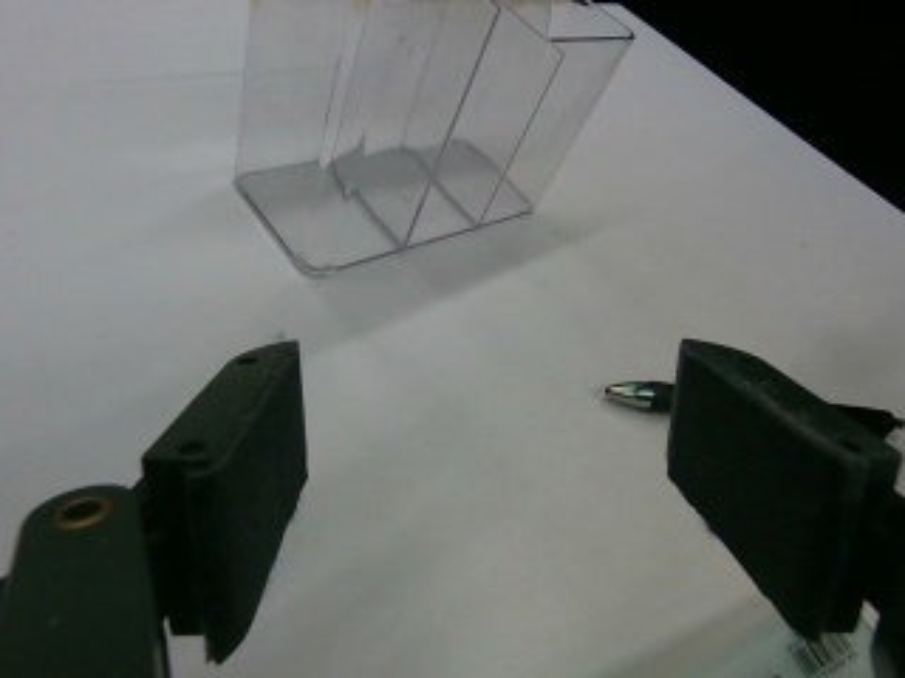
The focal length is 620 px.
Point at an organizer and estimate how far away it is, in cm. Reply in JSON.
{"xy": [408, 128], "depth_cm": 18.7}
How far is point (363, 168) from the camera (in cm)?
18.9
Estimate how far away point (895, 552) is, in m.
0.066
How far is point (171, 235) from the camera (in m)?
0.209
